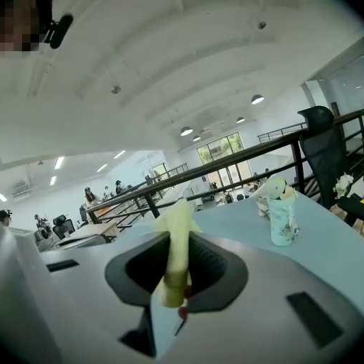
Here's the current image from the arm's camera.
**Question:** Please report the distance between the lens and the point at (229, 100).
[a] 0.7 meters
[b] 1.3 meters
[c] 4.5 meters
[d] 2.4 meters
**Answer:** [c]

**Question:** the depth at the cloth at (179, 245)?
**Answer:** 0.1 meters

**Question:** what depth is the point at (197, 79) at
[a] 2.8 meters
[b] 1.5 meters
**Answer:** [a]

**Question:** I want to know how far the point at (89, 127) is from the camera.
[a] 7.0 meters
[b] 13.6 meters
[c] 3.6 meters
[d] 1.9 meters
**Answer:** [d]

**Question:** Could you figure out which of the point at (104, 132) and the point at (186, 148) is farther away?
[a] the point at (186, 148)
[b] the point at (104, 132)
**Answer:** [a]

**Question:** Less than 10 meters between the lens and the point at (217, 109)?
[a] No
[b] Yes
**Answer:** [b]

